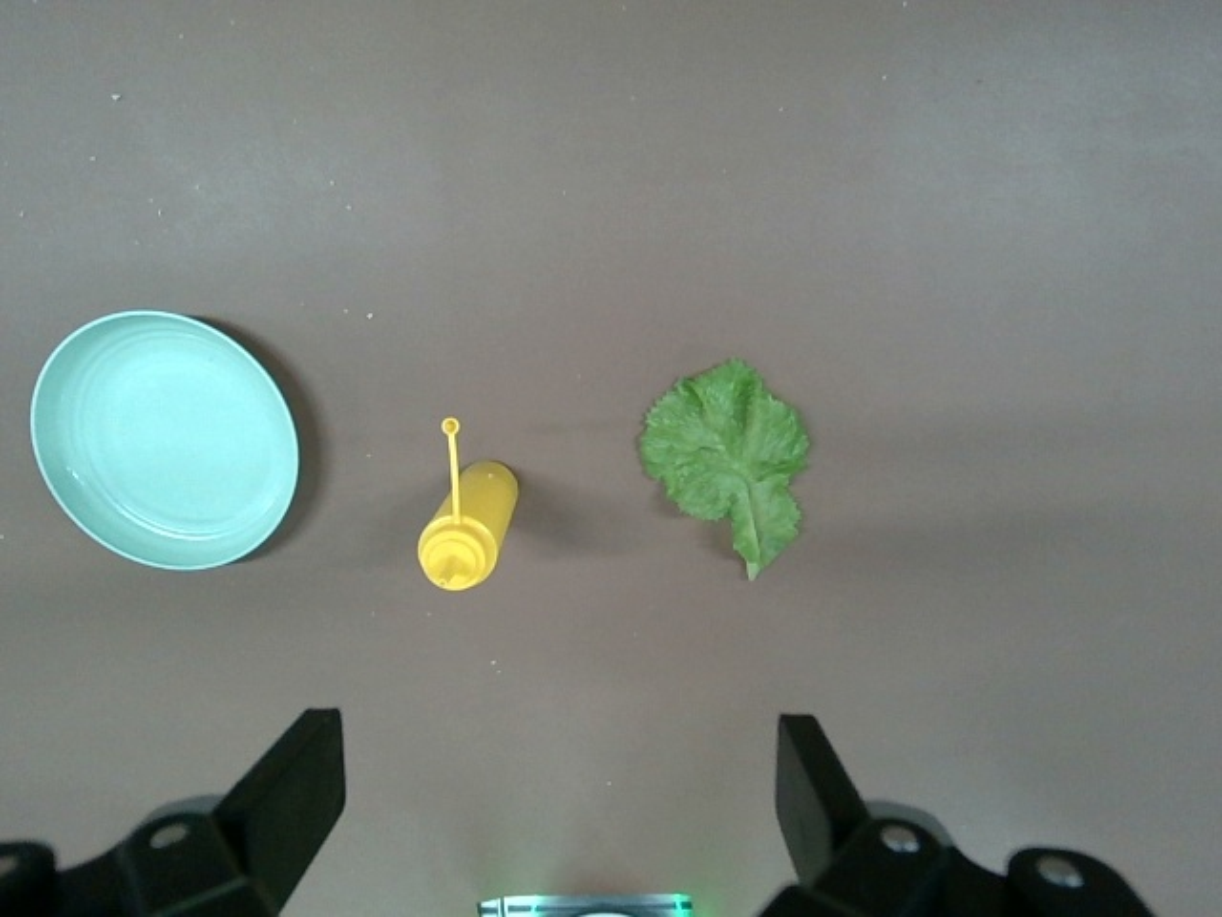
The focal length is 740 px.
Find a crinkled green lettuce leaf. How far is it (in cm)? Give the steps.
Position in the image: (726, 457)
Endpoints: (668, 392), (799, 520)
Span in pixels = √((799 − 668)² + (520 − 392)²) = 183 px
Real span ≈ 14.3 cm
Depth = focal length × real span / span in pixels = 740 × 14.3 / 183 = 57.8 cm
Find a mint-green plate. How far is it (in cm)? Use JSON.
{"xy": [163, 440], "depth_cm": 56.7}
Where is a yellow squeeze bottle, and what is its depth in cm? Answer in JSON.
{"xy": [468, 526], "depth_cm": 44.2}
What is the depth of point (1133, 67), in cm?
50.0
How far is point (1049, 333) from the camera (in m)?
0.545
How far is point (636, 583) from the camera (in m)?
0.599
